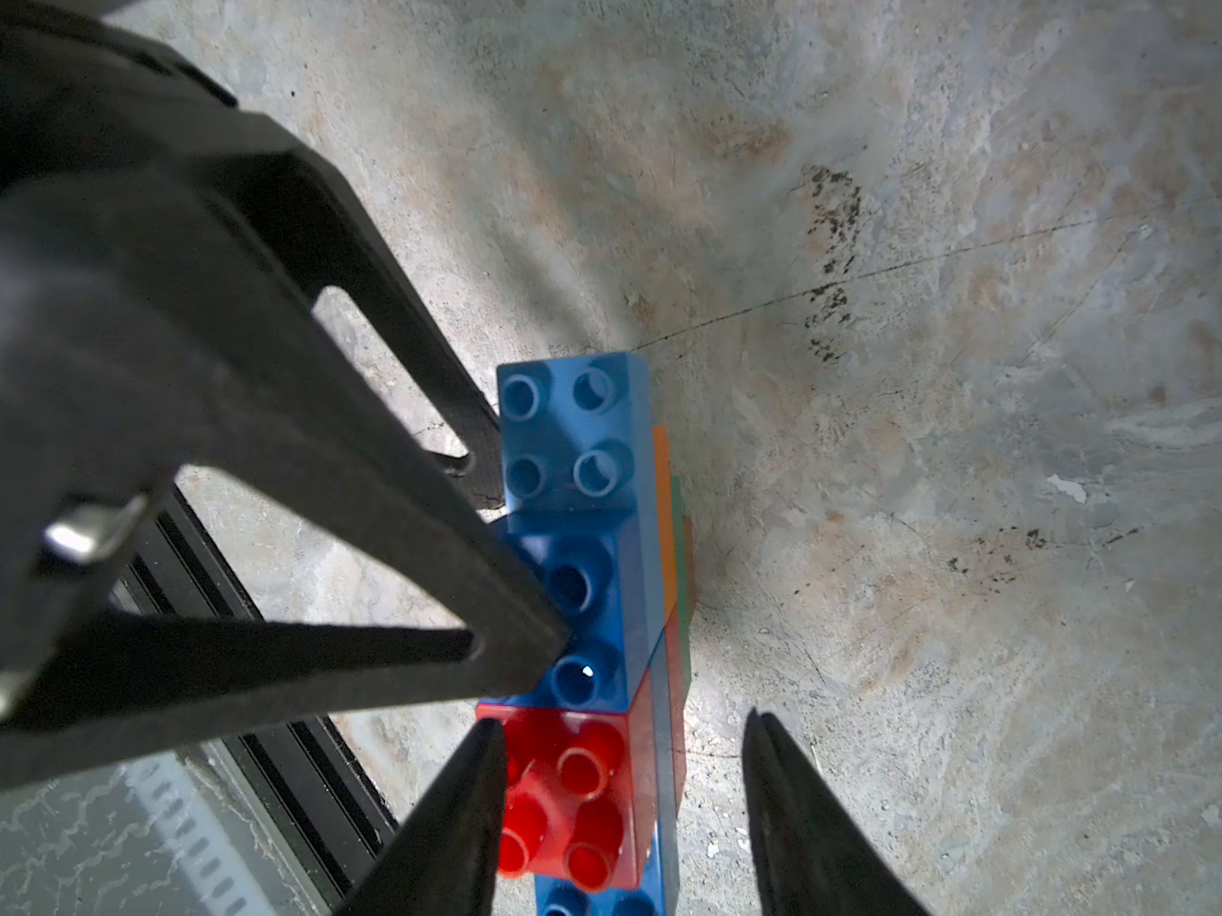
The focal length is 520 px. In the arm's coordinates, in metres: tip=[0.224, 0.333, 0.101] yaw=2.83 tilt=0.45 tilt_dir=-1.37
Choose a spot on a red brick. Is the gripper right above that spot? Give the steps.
Red brick: pixel (574, 798)
Going straight down, the gripper lands at: (615, 740)
Offset right in the picture ≈ -0.007 m
Offset up in the picture ≈ -0.011 m
Picture right, in the arm's axes = (cos(yaw), sin(yaw)) = (cos(2.83), sin(2.83)) = (-0.952, 0.307)
Picture up, in the arm's axes = (-sin(yaw), cos(yaw)) = (-0.307, -0.952)
Move = offset right × picture right + offset up × picture up = -0.007 × (-0.952, 0.307) + (-0.011) × (-0.307, -0.952) = (0.010, 0.008) m
Target = tip + move = (0.224, 0.333) + (0.010, 0.008) = (0.234, 0.341) m
Distance to move = √(0.010² + 0.008²) = 0.013 m
Lined up (within 0.02 m)? 0.013 < 0.02, so yes
